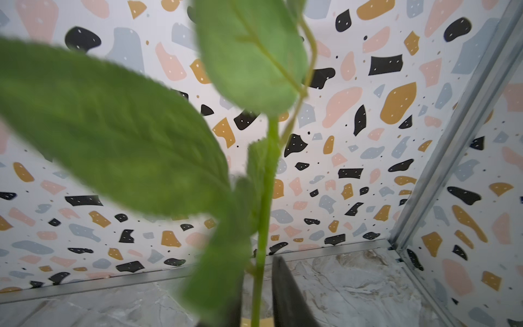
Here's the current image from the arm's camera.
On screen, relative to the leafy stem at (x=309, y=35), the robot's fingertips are lower.
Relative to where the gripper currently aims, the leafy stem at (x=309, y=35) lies 7 cm right and 12 cm up.
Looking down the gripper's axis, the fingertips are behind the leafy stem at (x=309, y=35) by 23 cm.
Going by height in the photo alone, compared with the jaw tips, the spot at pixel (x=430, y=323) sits lower.
